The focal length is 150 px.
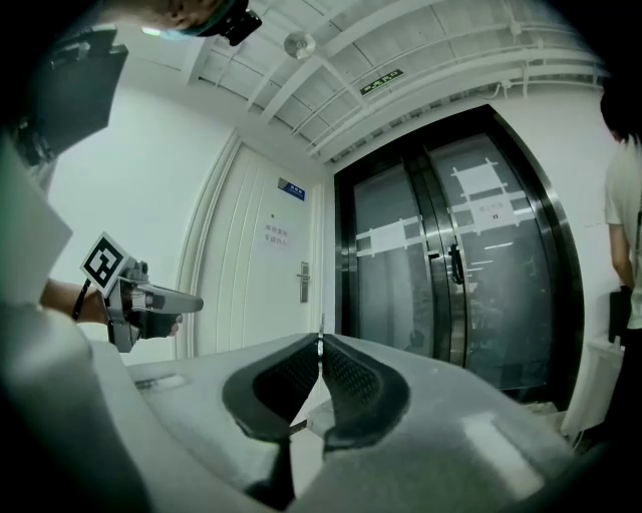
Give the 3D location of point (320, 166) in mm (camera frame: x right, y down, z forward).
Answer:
(-16, -1025, 1590)

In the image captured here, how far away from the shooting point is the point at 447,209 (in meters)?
0.90

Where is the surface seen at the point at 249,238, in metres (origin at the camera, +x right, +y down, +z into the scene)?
(-0.484, -0.113, 0.948)

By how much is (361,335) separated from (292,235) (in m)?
1.06

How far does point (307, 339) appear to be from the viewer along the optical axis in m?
0.10

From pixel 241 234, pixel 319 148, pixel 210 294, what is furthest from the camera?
pixel 319 148

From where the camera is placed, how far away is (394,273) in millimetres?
1157

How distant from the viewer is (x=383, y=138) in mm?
1333

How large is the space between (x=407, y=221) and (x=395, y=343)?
3.239 feet

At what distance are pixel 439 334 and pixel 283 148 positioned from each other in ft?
6.52

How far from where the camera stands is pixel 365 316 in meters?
1.26

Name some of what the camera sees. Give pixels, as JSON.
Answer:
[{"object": "key", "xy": [320, 346]}]

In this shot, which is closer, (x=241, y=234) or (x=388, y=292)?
(x=241, y=234)

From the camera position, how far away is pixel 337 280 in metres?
1.42

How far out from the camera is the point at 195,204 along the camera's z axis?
69.5 cm

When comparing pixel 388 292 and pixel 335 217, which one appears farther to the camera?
pixel 335 217

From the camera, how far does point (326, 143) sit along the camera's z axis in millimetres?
1378

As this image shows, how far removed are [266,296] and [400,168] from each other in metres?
1.63
